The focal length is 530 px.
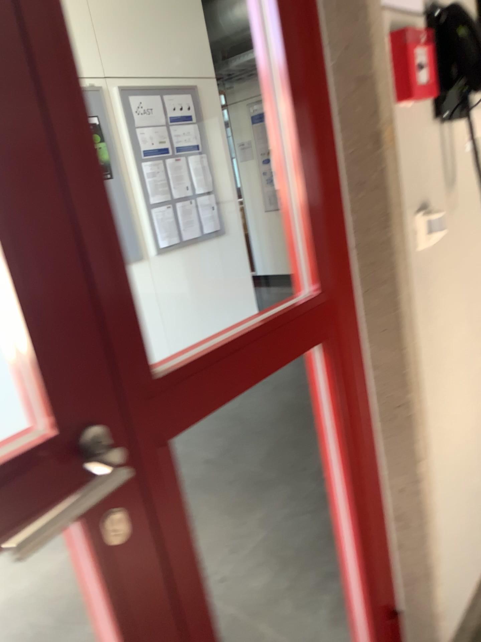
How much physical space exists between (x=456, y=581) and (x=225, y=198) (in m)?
3.75

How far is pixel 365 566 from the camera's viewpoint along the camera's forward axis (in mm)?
1177

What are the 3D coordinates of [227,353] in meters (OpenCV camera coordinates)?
(-0.02, 0.05, 0.80)

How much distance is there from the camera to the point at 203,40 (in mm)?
4445

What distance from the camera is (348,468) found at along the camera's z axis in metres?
1.11

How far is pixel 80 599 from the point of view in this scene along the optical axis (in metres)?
1.90

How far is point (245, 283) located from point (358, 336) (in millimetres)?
3909

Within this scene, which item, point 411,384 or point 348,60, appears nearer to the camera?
point 348,60

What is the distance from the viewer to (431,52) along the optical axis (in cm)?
112

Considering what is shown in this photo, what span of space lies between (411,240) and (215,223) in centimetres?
358

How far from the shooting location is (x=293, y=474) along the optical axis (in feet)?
7.95

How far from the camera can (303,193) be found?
3.11ft

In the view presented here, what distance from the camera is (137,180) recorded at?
3869 mm

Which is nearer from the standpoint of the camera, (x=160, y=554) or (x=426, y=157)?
(x=160, y=554)

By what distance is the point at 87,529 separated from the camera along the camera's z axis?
0.65 meters

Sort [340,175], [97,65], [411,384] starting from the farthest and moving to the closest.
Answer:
[97,65] > [411,384] > [340,175]

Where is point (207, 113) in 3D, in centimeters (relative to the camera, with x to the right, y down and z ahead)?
(-28, -172, 444)

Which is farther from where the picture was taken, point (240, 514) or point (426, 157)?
point (240, 514)

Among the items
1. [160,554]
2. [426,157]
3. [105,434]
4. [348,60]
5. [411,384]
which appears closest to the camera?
[105,434]

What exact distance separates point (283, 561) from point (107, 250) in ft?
5.26

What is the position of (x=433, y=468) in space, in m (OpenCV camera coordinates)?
(0.46, 0.36, 1.28)

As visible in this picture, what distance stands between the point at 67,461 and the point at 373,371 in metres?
0.70

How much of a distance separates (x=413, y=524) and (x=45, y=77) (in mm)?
1135
